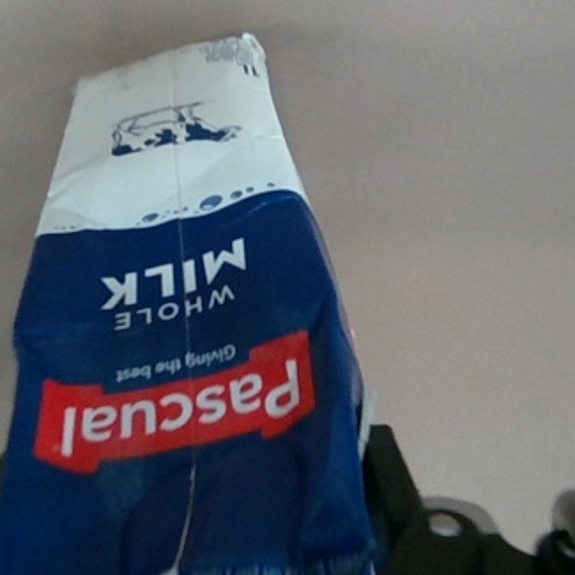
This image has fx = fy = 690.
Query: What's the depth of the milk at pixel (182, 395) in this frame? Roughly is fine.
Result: 5 inches
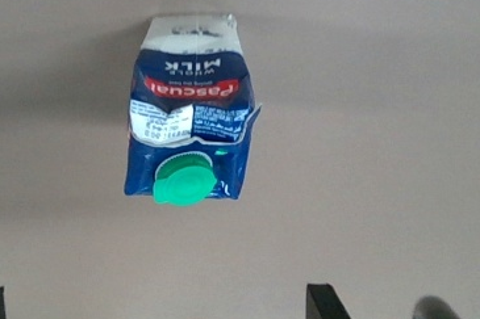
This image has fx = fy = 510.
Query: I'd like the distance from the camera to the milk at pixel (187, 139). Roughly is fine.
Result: 11 inches
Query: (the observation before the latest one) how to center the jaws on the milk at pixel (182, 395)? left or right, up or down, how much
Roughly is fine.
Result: 0 inches left, 1 inch up
